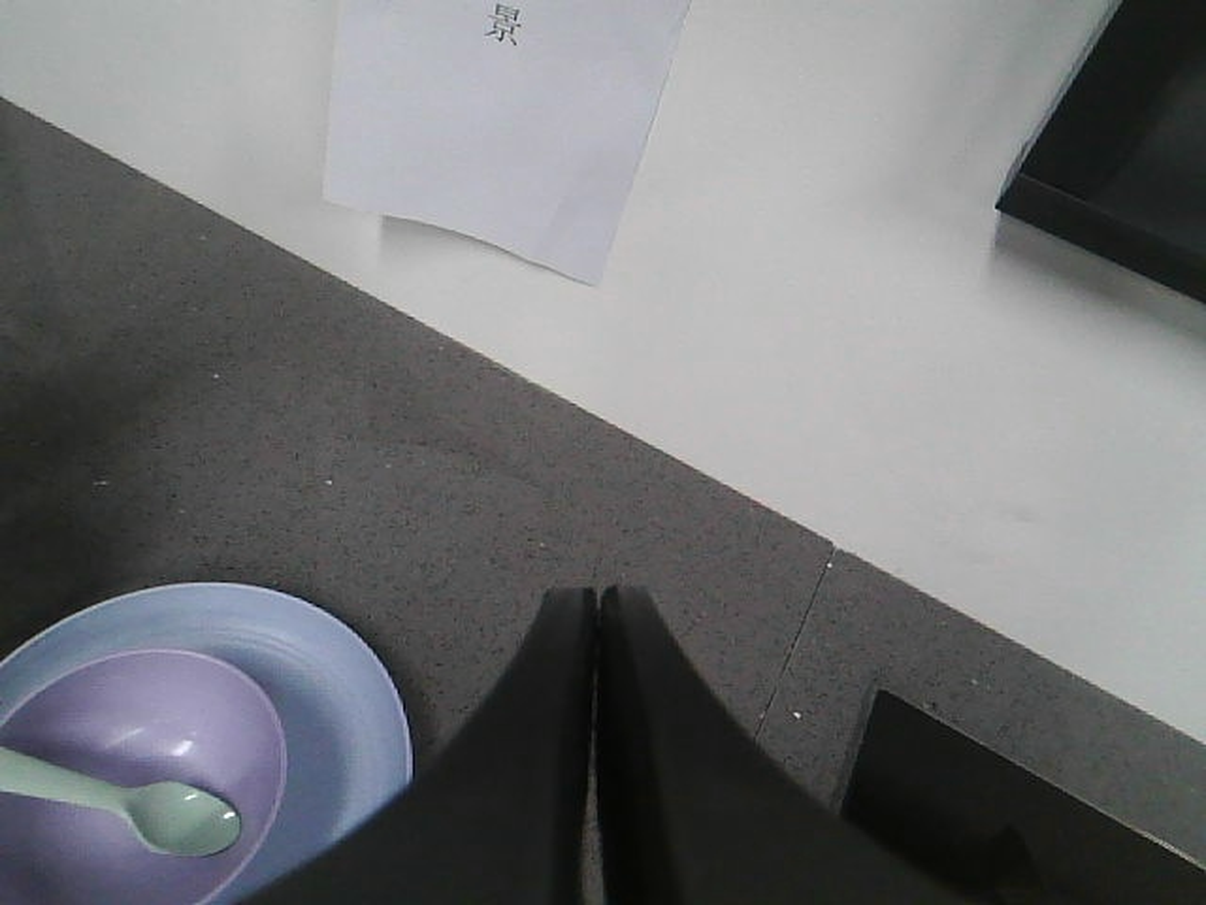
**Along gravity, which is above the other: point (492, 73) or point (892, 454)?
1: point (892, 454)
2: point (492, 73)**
2

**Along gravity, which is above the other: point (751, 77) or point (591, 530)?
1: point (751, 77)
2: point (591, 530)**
1

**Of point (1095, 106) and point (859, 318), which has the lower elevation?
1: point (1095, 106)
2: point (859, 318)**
2

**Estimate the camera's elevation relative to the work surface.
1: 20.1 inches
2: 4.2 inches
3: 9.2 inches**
1

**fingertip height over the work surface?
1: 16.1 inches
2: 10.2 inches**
1

